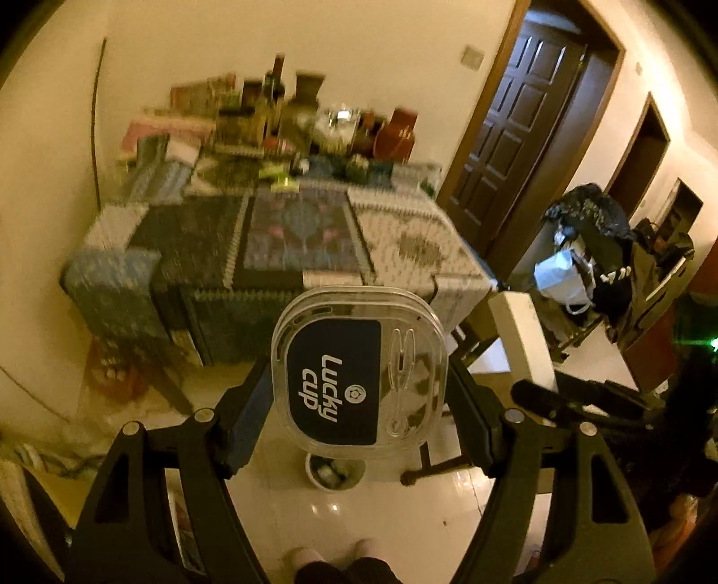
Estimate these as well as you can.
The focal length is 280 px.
depth check: pixel (470, 132) beyond the glossy pale floor at (382, 521)? Yes or no? -> Yes.
Please tell me the depth of pixel (312, 516) as seen from the camera. Answer in millimeters. Roughly is fine. -> Roughly 635 millimeters.
Compute the depth of pixel (241, 81) in camera coordinates. Answer in millimeters. Roughly is fine. -> Roughly 627 millimeters.
From the camera's point of view, which is nearer: pixel (505, 458) or pixel (153, 187)? -> Pixel (505, 458).
